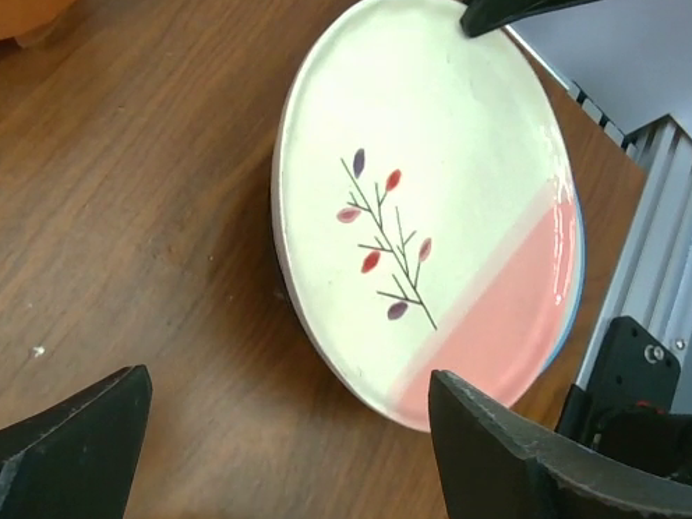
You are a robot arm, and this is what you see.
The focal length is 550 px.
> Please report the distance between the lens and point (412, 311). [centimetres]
25.6 cm
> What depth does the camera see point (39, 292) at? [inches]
9.4 in
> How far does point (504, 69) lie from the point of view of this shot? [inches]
11.7 in
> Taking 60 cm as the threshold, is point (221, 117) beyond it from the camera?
no
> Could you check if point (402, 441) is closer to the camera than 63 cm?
yes
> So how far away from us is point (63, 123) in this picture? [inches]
10.2 in
